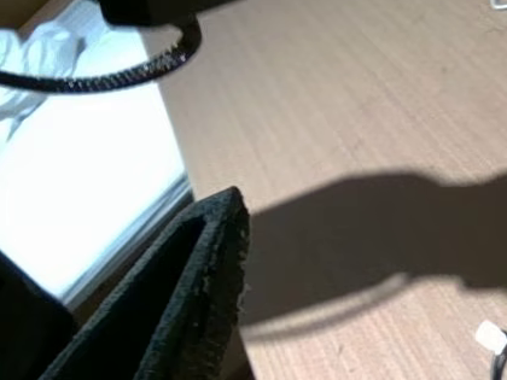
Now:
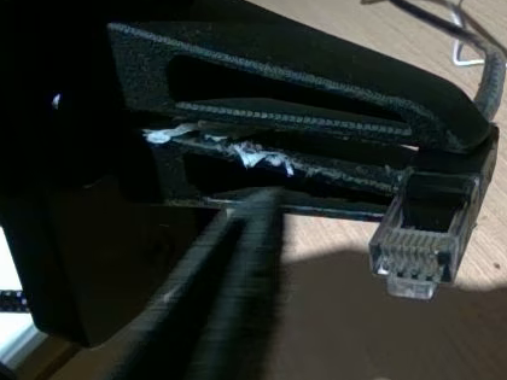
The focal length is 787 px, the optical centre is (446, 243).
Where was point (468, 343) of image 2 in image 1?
out of view
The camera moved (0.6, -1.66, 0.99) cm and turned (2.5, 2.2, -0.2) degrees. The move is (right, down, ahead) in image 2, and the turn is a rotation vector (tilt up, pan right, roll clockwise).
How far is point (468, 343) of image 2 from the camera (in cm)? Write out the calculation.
Same point in image 1: out of view, so can't triangulate
Depth ≈ 43.6 cm
